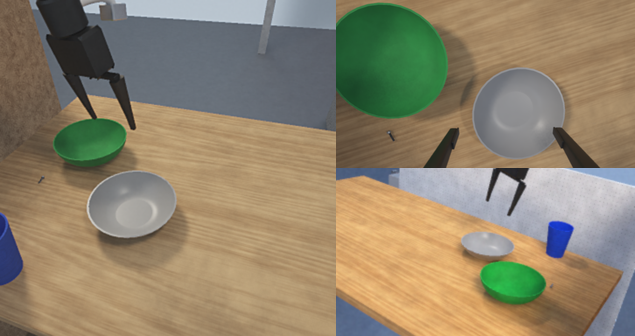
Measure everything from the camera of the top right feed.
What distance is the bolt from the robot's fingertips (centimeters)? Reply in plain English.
From the fingertips, the distance to the bolt comes to 27.7 cm.
